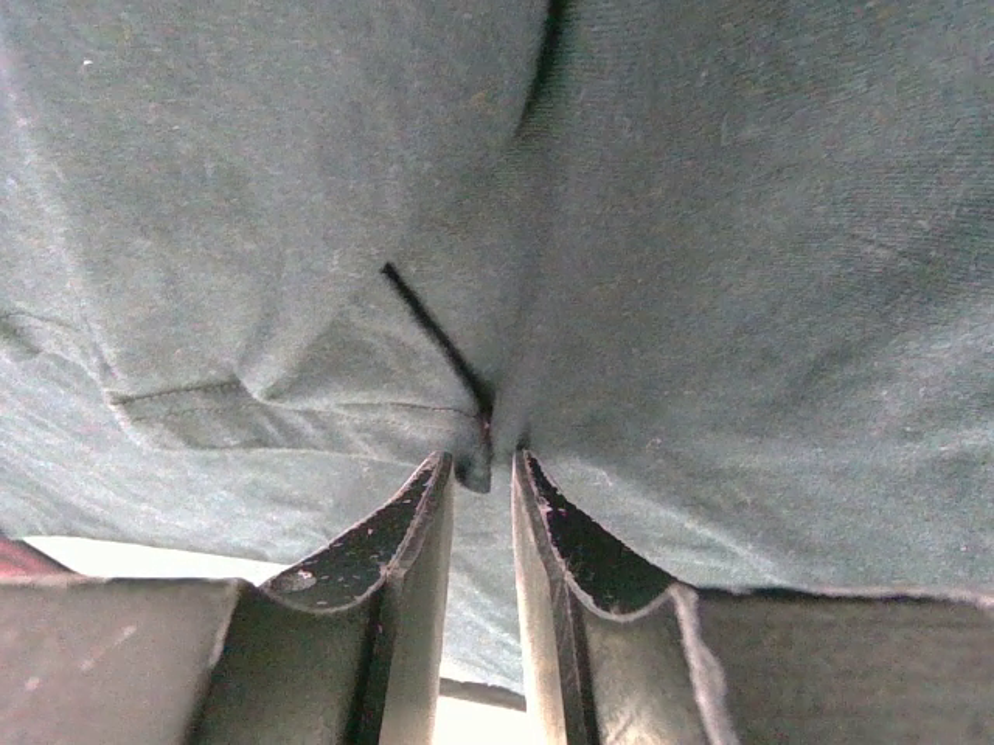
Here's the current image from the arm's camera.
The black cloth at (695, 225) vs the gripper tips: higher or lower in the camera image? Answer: Higher
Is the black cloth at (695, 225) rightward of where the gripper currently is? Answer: Yes
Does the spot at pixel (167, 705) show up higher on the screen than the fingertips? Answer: No
